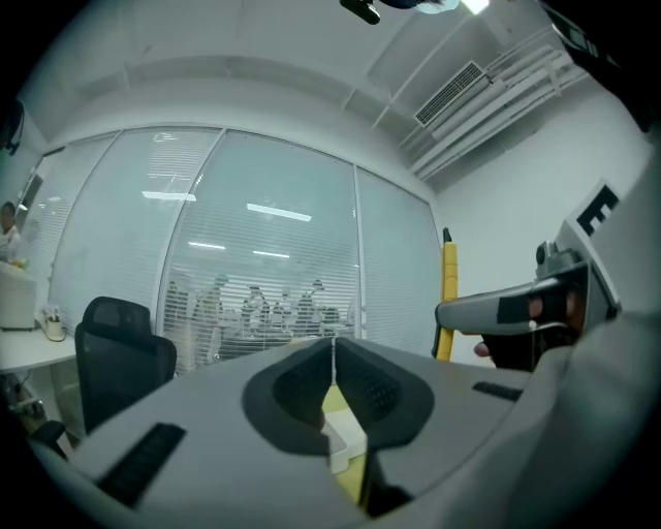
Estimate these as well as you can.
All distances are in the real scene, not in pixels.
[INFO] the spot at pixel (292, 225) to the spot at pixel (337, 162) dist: 0.718 metres.
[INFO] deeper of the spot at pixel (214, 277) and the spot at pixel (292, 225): The spot at pixel (292, 225).
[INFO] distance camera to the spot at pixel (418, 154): 1.679 metres.
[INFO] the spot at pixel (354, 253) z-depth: 0.979 metres.
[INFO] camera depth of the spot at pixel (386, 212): 1.215 metres.
